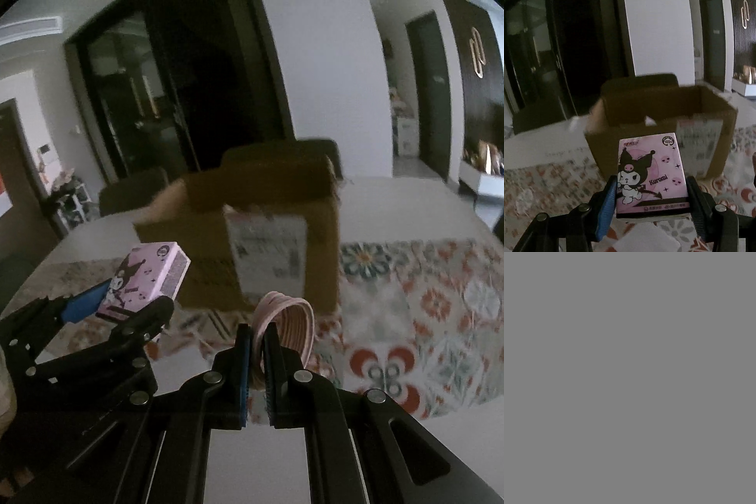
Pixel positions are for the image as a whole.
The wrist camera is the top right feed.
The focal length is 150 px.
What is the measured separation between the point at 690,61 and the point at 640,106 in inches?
50.03

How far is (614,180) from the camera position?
0.11 metres

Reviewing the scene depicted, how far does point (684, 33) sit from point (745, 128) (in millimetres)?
1203

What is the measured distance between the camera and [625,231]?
0.21 m

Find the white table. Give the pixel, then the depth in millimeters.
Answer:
(530, 150), 509 millimeters

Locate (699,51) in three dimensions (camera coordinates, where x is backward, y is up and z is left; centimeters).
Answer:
(-305.9, 184.7, -158.7)

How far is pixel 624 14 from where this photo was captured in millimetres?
1078

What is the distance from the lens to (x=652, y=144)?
0.410 feet

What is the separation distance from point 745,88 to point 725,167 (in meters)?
2.22

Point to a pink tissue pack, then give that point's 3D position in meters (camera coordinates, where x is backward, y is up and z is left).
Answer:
(650,175), at (-0.106, -0.036, -0.015)

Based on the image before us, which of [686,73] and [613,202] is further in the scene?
[686,73]

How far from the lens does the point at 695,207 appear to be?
0.08 m

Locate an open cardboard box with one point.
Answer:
(660, 121)

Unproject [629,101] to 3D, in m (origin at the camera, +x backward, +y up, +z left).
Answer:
(-0.332, 0.053, 0.003)

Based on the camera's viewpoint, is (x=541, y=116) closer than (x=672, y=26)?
Yes

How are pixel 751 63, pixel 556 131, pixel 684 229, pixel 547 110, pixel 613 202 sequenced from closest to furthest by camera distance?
pixel 613 202 < pixel 684 229 < pixel 556 131 < pixel 547 110 < pixel 751 63

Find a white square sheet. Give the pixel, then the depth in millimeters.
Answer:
(648,251), 170 millimeters

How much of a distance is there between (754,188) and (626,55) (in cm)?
135.2

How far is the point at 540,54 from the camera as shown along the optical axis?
1.30 m

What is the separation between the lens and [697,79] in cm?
330.8

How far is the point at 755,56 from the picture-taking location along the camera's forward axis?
1.83 meters
